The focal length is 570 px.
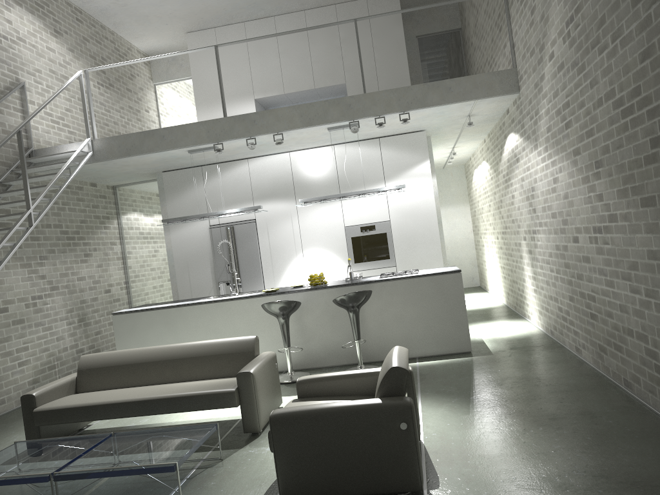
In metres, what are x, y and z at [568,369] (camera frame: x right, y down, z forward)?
(2.25, 1.15, 5.40)

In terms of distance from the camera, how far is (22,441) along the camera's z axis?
443 centimetres

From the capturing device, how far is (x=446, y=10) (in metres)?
11.3

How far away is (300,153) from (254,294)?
272 cm

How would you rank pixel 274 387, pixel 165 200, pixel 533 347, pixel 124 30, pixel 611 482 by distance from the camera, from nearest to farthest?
1. pixel 611 482
2. pixel 274 387
3. pixel 533 347
4. pixel 165 200
5. pixel 124 30

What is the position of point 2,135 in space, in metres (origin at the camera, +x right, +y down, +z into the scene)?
(-4.20, -1.44, 7.34)

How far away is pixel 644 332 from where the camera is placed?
4028 millimetres

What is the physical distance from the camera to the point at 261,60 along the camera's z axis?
36.3 ft

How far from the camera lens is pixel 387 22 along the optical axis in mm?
10707

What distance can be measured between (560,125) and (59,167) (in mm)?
6053

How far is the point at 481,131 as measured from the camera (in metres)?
9.39

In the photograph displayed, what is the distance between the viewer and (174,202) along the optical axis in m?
9.13

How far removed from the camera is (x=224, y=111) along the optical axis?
7439 millimetres

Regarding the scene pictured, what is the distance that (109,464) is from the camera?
3636mm

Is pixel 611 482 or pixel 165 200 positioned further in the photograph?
pixel 165 200

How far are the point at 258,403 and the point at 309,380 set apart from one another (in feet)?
2.62

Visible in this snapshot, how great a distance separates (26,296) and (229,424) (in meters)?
3.92

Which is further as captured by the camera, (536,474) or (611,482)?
(536,474)

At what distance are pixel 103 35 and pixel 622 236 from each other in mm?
9519

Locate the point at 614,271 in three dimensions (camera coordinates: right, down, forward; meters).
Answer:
(2.23, 0.18, 4.47)

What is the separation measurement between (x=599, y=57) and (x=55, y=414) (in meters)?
5.15

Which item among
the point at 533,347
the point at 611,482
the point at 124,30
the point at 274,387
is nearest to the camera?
the point at 611,482

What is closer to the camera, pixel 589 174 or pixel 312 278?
pixel 589 174
